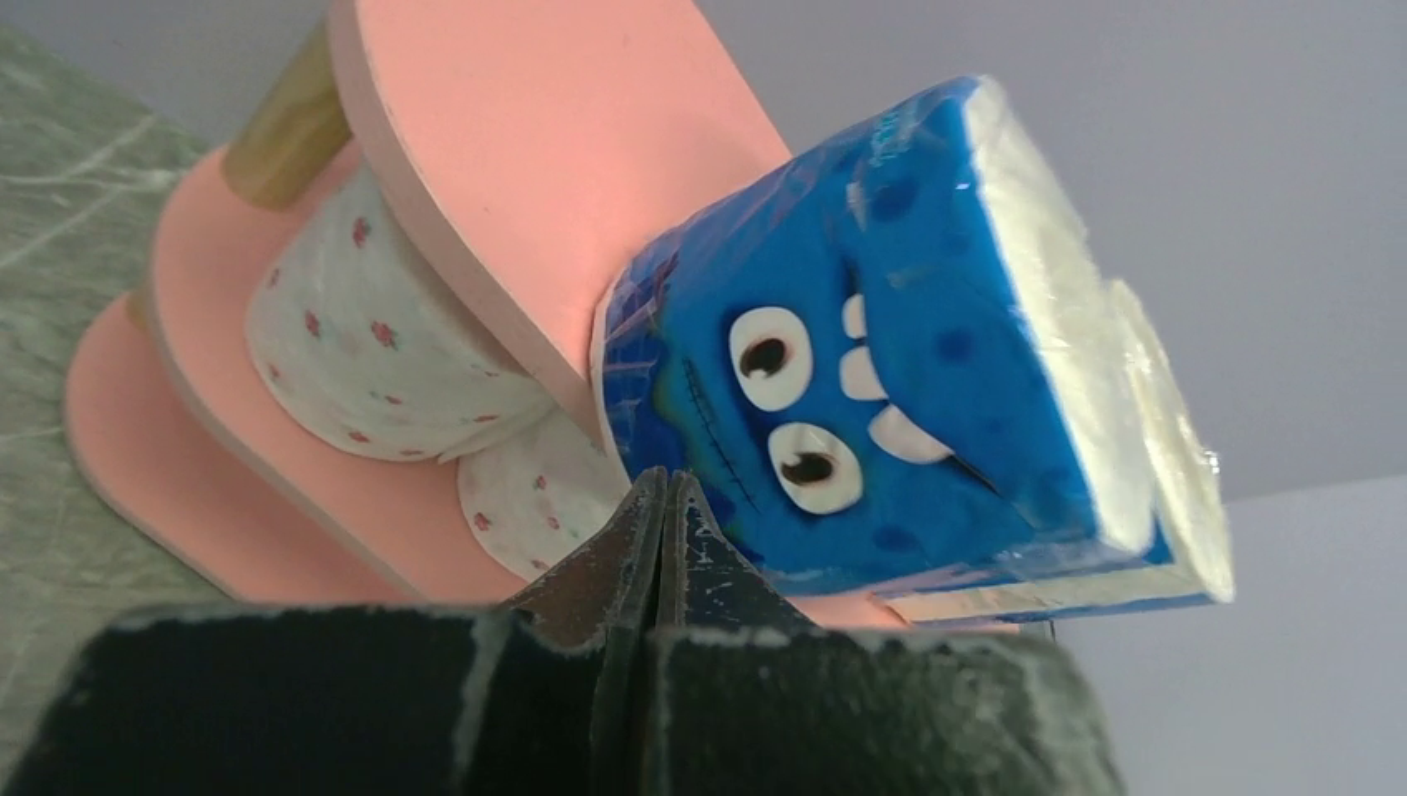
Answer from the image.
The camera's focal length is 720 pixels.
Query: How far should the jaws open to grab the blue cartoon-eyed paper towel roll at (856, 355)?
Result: 11.4 centimeters.
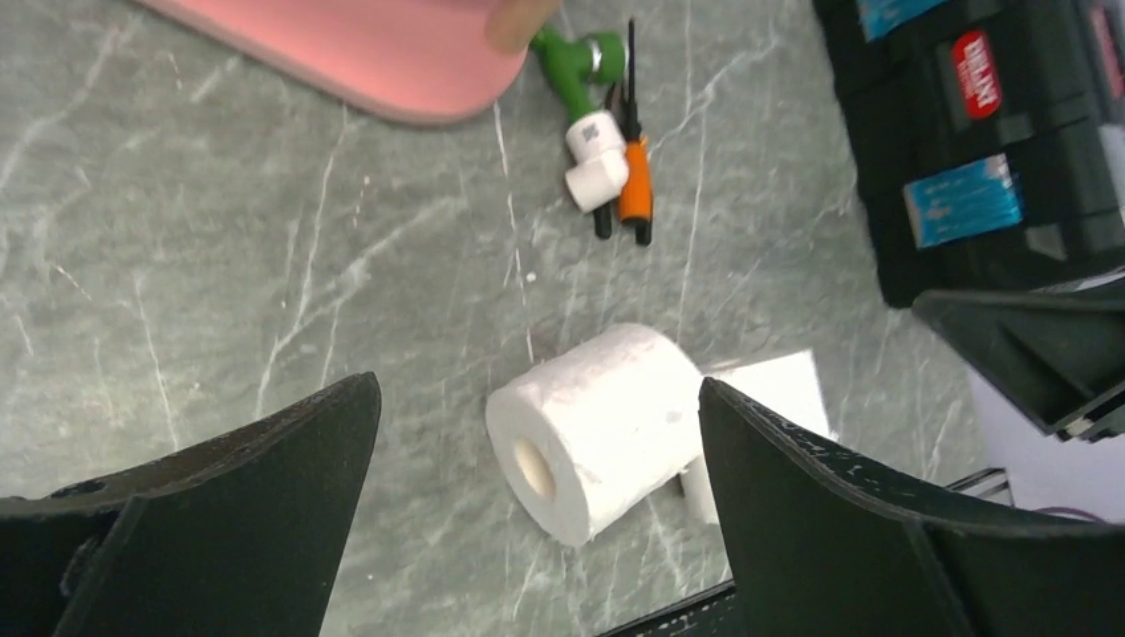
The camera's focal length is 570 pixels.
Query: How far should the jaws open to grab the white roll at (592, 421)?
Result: 9.5 centimeters.
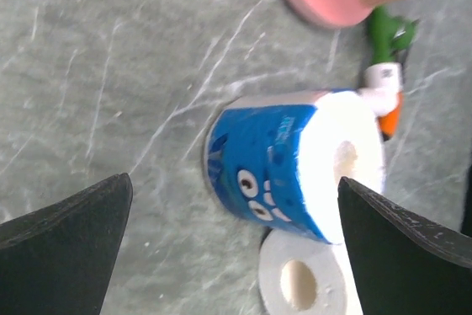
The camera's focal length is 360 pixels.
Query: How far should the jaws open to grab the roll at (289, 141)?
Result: 9.8 centimeters.
